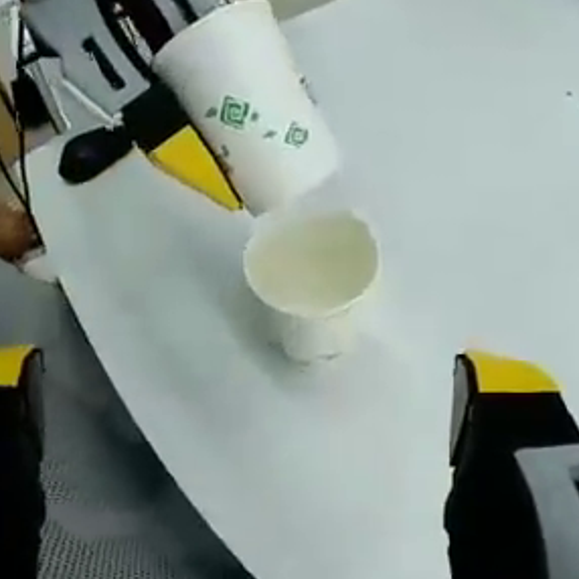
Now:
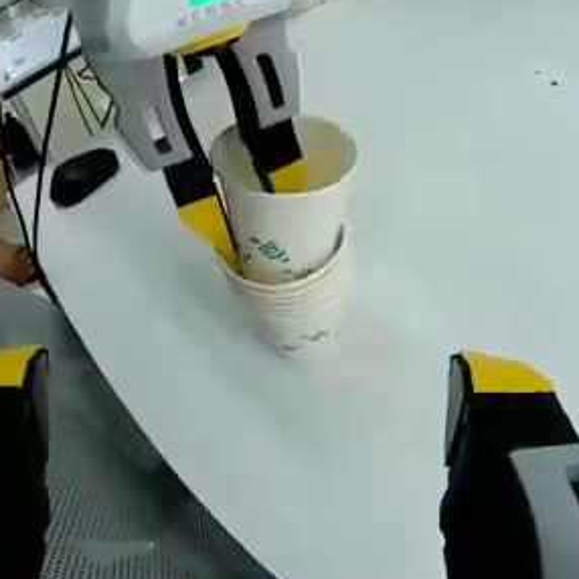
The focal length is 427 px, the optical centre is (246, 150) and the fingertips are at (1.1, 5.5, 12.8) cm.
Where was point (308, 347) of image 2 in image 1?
[318, 362]
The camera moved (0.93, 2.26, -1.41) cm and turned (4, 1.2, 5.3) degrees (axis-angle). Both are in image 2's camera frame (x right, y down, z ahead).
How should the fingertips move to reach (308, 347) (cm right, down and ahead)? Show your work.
In image 1: (318, 362)
Lens distortion: too large to triangulate
Depth ~ 27.0 cm
Right of the camera ~ 4.3 cm
Down from the camera ~ 13.5 cm
Offset = (right, down, depth) - fingertips = (4.3, 13.5, 27.0) - (1.1, 5.5, 12.8) = (3.2, 8.0, 14.2) cm
Between the fingers? no
